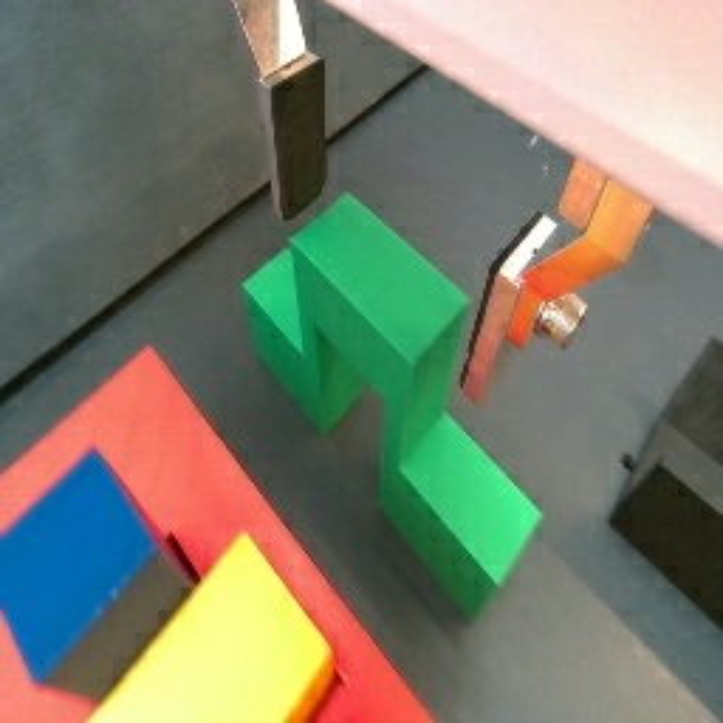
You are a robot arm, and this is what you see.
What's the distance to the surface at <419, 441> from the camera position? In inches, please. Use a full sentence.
Looking through the camera, the surface at <419, 441> is about 7.3 inches away.
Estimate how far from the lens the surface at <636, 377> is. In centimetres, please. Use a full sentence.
The estimated depth of the surface at <636, 377> from the camera is 25.7 centimetres.
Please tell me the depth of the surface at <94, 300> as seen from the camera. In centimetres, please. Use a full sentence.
The surface at <94, 300> sits 26.9 centimetres from the camera.
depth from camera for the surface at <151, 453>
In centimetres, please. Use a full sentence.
Looking through the camera, the surface at <151, 453> is about 17.6 centimetres away.
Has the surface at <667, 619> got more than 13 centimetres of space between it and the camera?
Yes
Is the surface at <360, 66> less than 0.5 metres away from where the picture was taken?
Yes
